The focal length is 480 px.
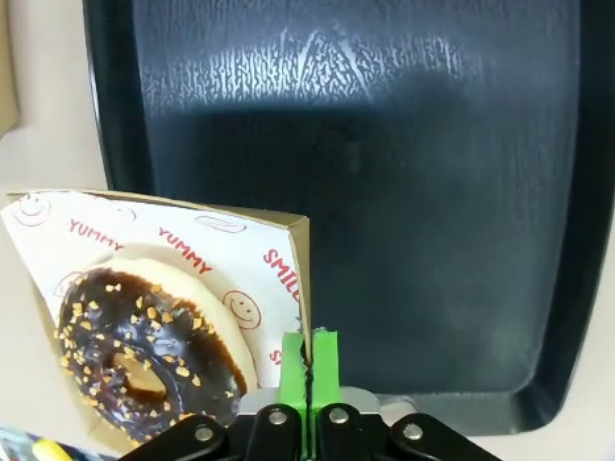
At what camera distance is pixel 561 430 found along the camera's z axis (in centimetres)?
32.7

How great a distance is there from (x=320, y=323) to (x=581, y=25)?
24.0cm

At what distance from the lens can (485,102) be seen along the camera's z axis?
0.781 feet

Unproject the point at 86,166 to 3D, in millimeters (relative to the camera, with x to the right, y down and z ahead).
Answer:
(-148, -43, 295)

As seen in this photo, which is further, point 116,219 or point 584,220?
point 584,220

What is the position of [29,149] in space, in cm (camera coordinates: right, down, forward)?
(-19.6, -5.8, 29.7)

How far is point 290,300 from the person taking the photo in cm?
16.5

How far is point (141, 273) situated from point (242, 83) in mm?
137

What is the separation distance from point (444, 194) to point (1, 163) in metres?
0.310

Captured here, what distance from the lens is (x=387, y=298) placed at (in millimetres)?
293

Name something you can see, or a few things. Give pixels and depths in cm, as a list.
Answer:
- paper-lined filled box (261,262): 15.5 cm
- black tray (404,103): 24.5 cm

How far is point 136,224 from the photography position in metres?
0.158

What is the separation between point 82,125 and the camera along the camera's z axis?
0.284 meters

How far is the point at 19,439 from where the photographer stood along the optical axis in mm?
676

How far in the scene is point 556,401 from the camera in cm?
28.3

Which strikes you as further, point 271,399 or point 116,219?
point 116,219

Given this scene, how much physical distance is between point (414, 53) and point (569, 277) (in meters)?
0.162

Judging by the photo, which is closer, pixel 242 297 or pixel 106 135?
pixel 242 297
